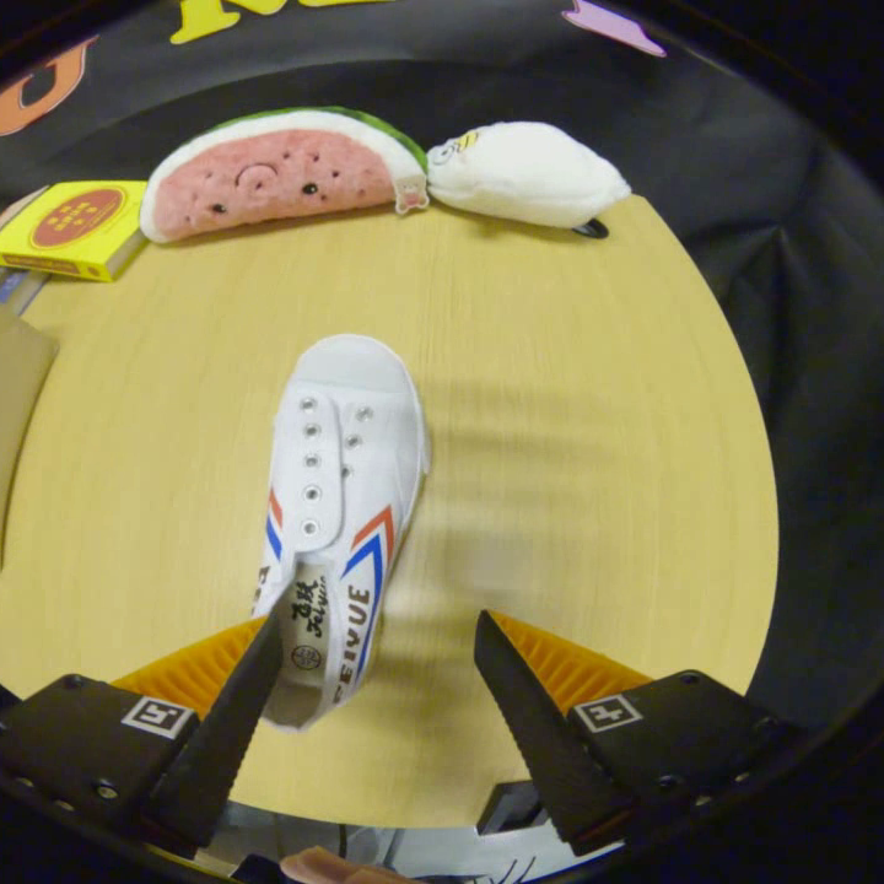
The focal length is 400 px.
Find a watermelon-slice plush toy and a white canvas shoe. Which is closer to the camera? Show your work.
Watermelon-slice plush toy: pixel (307, 161), depth ≈ 25.0 cm
White canvas shoe: pixel (351, 443), depth ≈ 20.0 cm
Depths: 20.0 < 25.0
Closer to the camera: white canvas shoe
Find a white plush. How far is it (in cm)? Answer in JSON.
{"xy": [515, 170], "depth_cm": 23.6}
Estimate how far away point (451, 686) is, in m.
0.18
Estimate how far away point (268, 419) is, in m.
0.26
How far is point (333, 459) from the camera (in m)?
0.19
